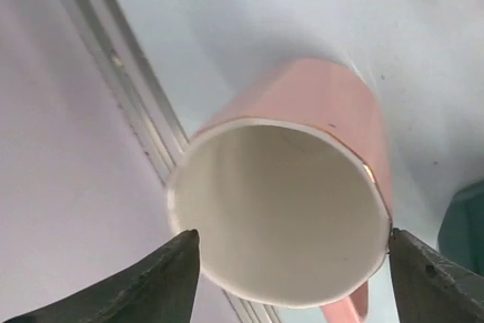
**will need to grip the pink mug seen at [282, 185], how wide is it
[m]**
0.072 metres

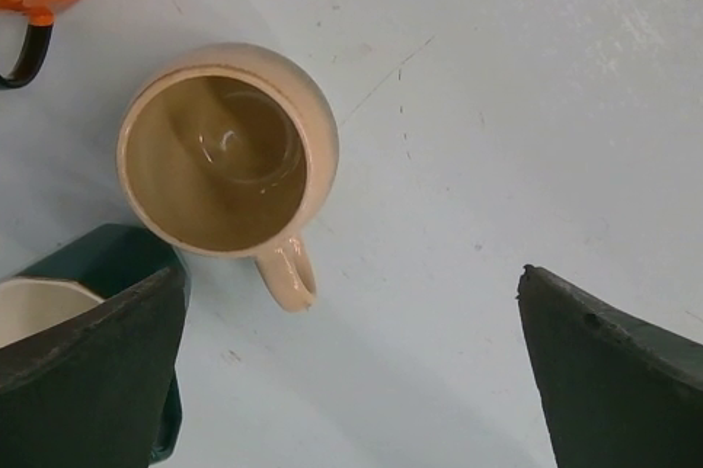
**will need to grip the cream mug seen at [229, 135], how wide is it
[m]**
0.090 metres

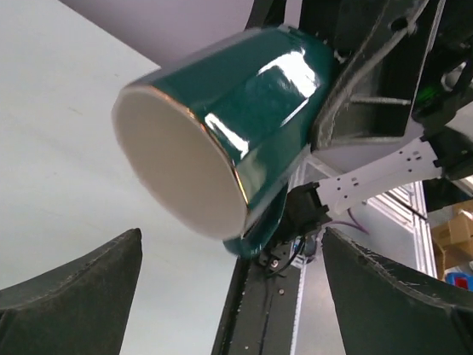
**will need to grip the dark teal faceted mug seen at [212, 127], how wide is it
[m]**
0.083 metres

